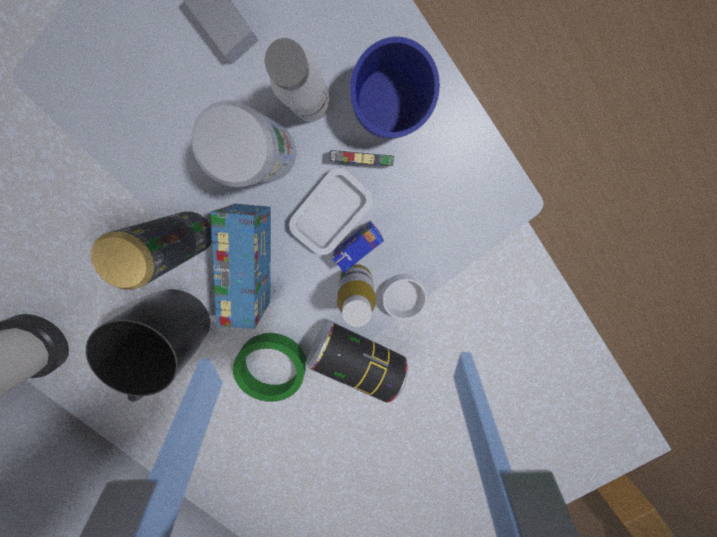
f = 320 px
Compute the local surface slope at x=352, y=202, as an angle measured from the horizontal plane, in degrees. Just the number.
0
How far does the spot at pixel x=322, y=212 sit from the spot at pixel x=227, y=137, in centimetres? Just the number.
15
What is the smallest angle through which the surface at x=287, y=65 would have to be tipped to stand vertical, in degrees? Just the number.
90
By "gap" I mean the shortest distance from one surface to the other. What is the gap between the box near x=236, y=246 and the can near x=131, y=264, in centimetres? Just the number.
3
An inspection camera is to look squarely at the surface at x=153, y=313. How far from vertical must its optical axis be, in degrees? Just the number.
89
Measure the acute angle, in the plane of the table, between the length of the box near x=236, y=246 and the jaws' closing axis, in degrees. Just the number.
83
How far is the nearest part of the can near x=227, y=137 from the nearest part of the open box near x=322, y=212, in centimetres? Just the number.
4
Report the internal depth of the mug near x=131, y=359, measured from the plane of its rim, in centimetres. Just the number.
9
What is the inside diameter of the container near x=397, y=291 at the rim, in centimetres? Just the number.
5
